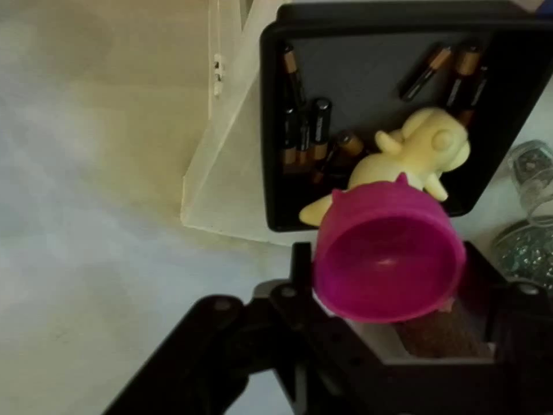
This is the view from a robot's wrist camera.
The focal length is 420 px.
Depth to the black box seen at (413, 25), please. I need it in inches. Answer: 8.1 inches
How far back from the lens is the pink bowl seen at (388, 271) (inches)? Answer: 6.7 inches
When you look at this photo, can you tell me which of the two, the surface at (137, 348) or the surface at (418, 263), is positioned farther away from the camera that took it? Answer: The surface at (137, 348)
